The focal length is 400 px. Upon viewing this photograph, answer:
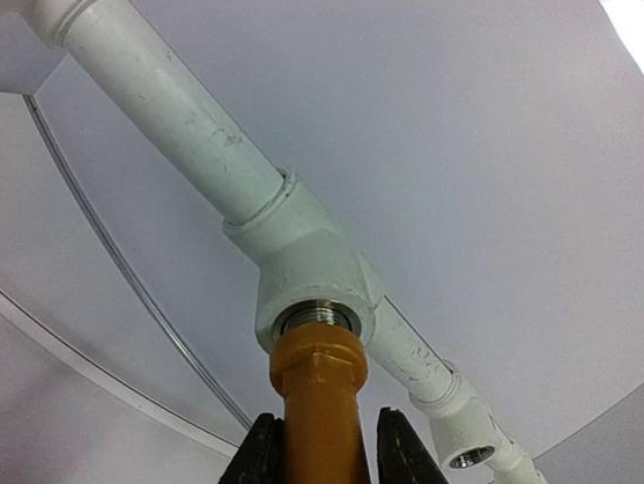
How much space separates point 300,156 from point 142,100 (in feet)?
1.547

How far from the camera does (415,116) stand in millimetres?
542

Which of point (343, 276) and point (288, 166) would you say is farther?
point (288, 166)

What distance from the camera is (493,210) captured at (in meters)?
0.556

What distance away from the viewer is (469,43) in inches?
20.02

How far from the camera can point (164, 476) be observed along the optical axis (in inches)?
16.84

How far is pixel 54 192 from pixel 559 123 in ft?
2.623

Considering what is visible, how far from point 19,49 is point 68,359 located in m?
0.508

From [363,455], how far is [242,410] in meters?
0.669

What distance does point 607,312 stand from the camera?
0.563 metres

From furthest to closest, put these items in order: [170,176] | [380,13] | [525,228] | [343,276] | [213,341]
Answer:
[213,341]
[170,176]
[525,228]
[380,13]
[343,276]

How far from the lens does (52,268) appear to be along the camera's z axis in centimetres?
46.8

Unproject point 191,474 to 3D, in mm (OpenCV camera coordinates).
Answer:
(-181, 320, 468)

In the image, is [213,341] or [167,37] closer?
[167,37]

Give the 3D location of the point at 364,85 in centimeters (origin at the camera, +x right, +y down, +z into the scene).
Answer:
(6.1, -22.5, 54.1)

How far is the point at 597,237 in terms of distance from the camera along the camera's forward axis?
0.541 meters

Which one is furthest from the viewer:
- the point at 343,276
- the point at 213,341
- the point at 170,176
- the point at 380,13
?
the point at 213,341

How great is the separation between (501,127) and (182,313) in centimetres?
59.4

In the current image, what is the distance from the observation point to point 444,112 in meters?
0.536

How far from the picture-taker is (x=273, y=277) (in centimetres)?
12.9

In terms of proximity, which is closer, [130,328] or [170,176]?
[130,328]

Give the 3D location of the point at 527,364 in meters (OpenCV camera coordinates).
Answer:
(0.350, 0.211, 0.599)

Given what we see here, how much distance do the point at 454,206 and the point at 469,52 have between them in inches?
9.11
